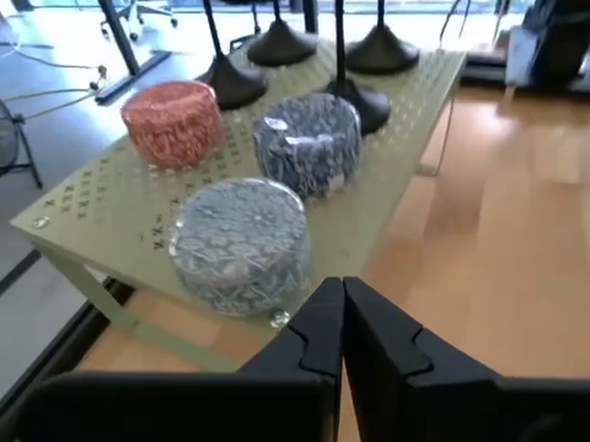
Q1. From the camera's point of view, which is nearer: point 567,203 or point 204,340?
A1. point 204,340

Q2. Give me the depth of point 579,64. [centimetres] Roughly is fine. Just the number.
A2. 50

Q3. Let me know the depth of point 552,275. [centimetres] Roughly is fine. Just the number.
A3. 33

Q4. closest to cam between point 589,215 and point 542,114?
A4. point 589,215

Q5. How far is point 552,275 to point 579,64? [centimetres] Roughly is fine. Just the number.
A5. 34

